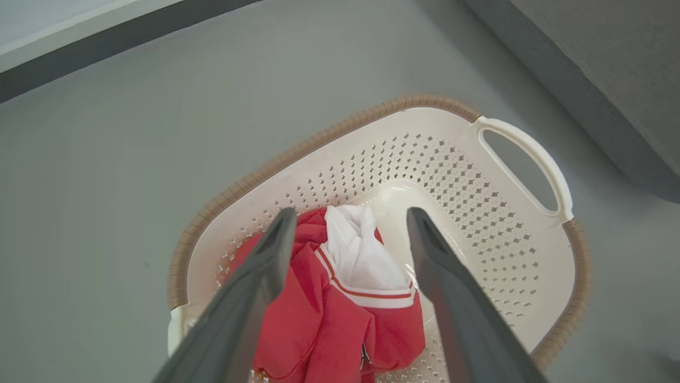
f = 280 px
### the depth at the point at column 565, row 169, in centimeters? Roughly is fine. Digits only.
40

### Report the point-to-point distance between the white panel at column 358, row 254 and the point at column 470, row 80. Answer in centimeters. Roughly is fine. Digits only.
35

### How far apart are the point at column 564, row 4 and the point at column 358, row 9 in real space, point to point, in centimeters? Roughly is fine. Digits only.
31

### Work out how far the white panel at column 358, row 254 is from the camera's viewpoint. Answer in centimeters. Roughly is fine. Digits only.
28

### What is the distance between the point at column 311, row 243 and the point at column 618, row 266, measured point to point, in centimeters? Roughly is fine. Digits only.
43

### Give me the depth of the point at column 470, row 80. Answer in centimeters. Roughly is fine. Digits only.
45

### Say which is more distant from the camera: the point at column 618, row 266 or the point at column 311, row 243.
point at column 618, row 266

